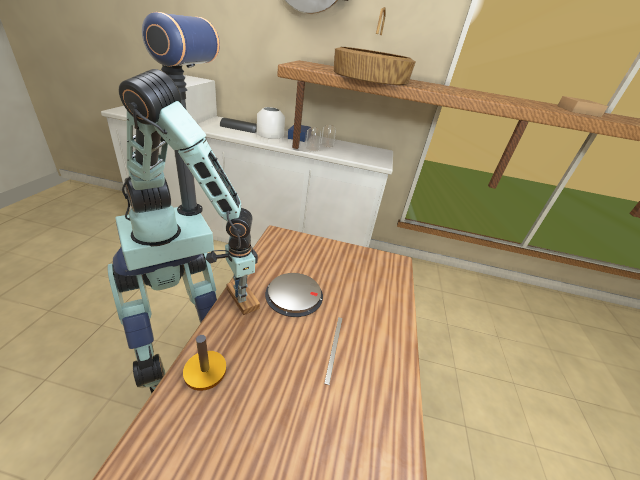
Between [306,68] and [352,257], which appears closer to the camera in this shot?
[352,257]

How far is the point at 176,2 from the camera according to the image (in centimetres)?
216.6

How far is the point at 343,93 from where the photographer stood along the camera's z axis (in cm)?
225.7

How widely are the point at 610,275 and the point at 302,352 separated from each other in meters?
2.995

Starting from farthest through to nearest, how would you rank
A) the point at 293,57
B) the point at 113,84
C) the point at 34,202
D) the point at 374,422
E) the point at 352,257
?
the point at 34,202 > the point at 113,84 > the point at 293,57 > the point at 352,257 > the point at 374,422

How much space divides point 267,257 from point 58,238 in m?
2.200

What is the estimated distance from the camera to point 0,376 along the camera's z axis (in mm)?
1541

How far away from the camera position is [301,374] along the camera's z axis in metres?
0.867

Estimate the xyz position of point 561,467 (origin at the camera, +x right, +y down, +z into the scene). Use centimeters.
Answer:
(120.7, 113.7, 153.4)

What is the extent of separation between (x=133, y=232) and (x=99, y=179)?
2.807m

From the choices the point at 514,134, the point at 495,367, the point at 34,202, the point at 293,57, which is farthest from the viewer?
the point at 34,202

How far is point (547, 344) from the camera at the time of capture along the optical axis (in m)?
2.196

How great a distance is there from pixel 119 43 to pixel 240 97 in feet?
3.356

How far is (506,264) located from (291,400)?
259.5 centimetres

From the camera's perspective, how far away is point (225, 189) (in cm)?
75.8

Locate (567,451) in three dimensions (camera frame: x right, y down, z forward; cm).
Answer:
(129.2, 110.4, 160.2)

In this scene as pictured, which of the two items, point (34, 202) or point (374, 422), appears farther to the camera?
point (34, 202)

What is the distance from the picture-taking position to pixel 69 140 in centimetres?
298.5

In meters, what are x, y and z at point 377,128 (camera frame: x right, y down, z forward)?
(0.438, -0.850, 2.339)

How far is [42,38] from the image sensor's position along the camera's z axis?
8.209 ft

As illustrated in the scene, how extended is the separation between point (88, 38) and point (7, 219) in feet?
5.322

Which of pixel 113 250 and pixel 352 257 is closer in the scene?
pixel 352 257

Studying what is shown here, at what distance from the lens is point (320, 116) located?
2.378 meters
